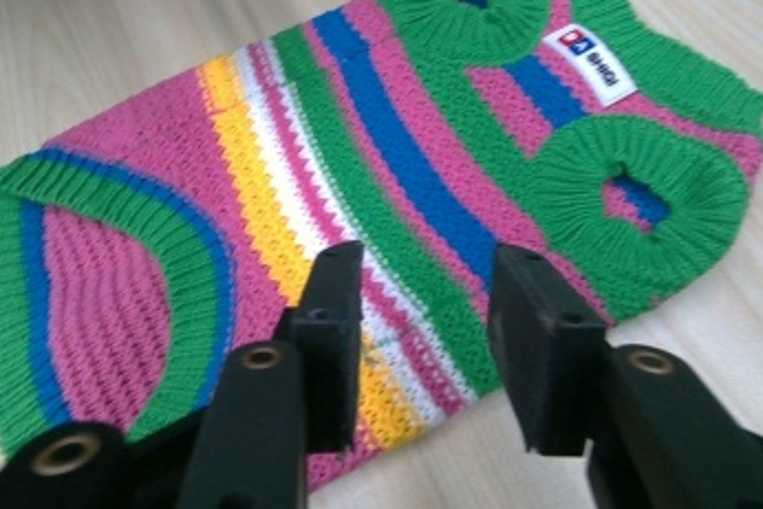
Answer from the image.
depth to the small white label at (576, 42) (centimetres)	18.0
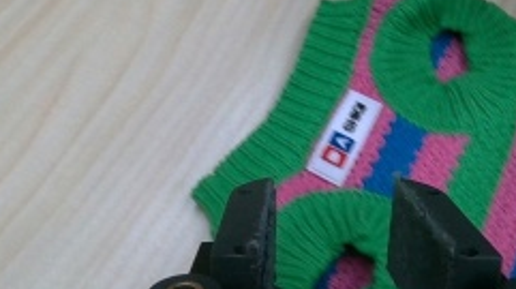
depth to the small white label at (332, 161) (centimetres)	16.8
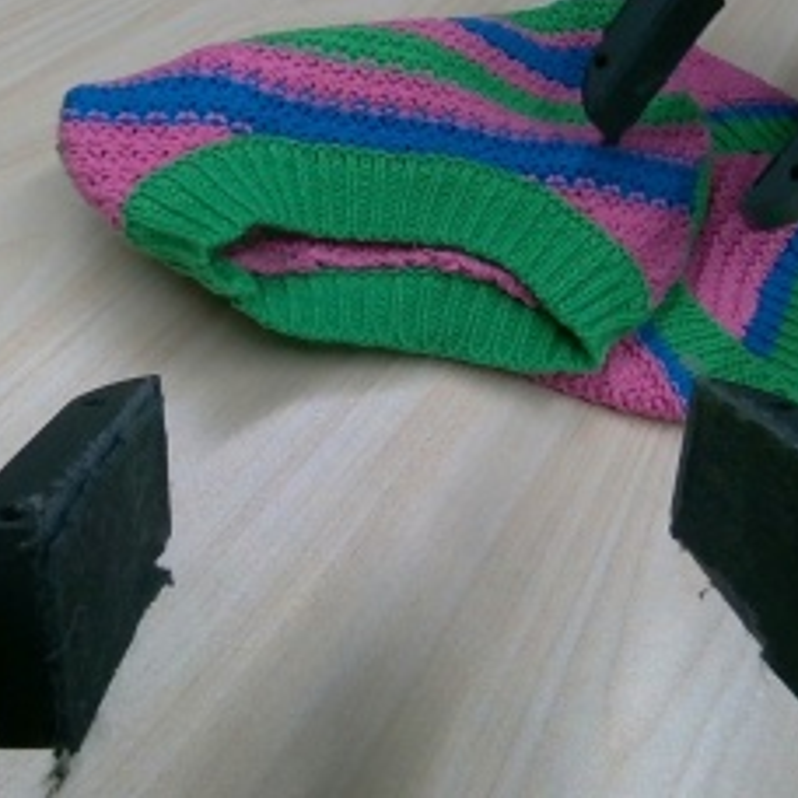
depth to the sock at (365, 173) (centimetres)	17.5
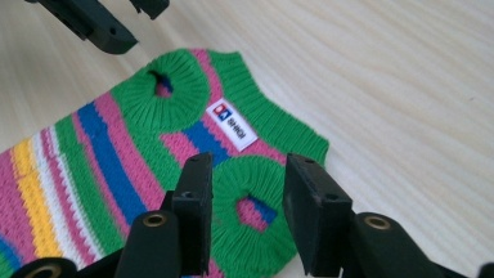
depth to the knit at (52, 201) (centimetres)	17.5
